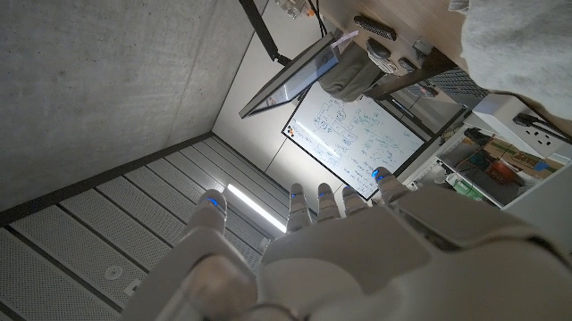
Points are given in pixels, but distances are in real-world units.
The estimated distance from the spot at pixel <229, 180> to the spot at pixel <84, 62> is 55.5 in.
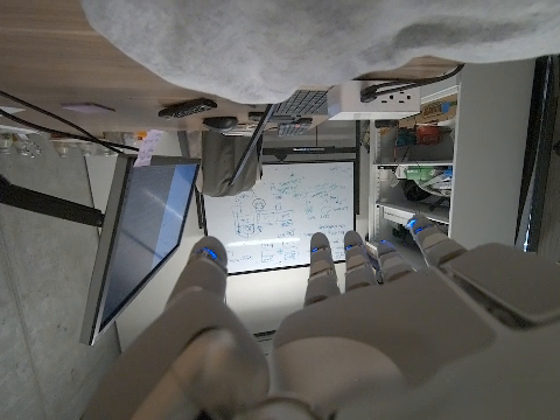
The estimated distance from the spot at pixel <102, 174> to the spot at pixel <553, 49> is 94.4 in.
